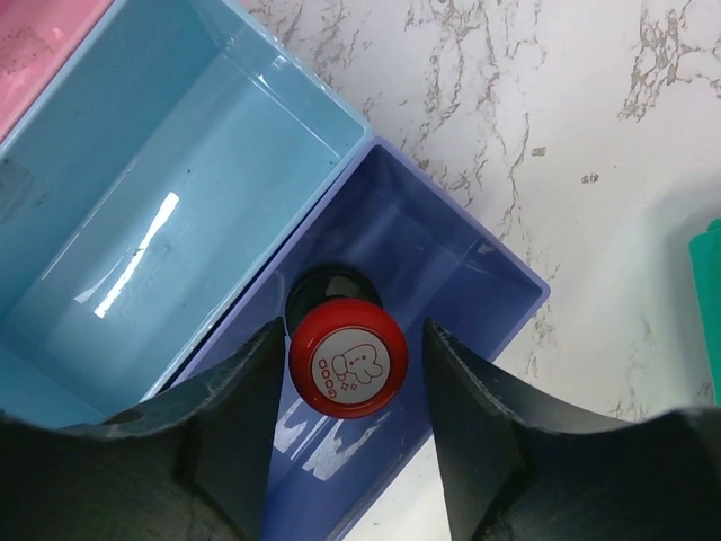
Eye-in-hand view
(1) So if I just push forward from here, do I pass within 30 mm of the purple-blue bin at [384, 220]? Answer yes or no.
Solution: yes
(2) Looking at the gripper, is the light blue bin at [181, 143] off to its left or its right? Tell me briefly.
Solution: Left, judging by the image.
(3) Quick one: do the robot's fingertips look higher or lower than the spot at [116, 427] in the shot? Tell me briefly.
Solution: In the shot, the robot's fingertips appear higher than the spot at [116, 427].
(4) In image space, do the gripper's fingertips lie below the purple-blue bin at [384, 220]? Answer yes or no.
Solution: Yes.
